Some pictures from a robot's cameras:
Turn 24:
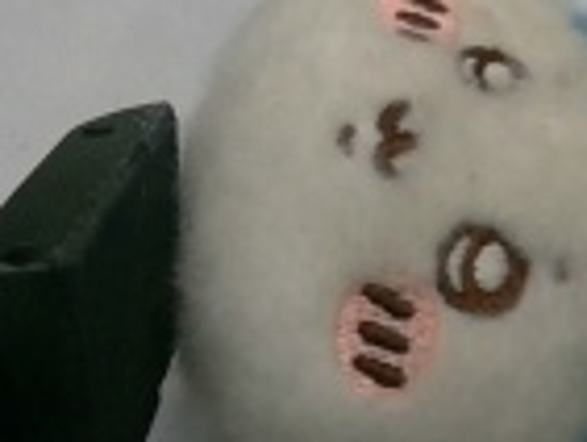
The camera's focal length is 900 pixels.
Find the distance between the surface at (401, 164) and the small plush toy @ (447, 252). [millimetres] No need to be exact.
9
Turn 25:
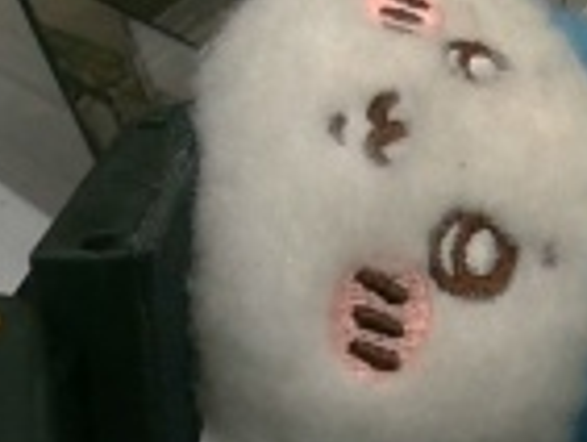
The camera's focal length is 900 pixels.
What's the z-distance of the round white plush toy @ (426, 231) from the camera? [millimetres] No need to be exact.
90
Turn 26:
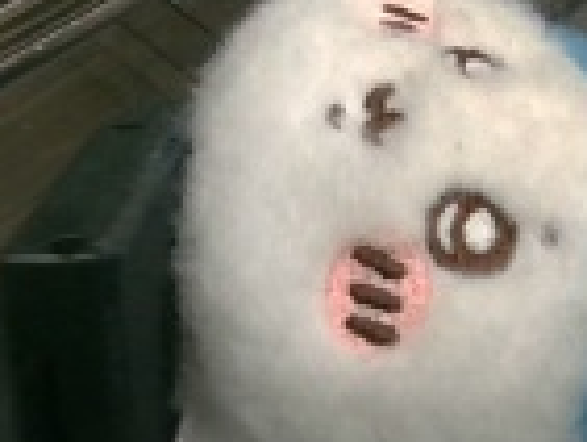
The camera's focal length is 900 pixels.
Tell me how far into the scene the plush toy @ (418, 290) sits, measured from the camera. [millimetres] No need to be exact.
87
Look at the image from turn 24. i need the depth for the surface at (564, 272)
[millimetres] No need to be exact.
82
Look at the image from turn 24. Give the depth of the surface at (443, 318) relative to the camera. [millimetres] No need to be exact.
81
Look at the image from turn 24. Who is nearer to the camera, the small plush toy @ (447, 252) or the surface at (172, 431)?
small plush toy @ (447, 252)
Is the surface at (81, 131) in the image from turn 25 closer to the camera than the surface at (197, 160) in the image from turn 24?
No.
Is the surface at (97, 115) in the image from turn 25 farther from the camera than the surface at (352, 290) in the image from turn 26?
Yes.
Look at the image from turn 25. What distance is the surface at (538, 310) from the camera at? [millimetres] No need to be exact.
89
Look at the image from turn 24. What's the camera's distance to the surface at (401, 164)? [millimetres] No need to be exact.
84
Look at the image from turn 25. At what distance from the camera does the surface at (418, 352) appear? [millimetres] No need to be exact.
89
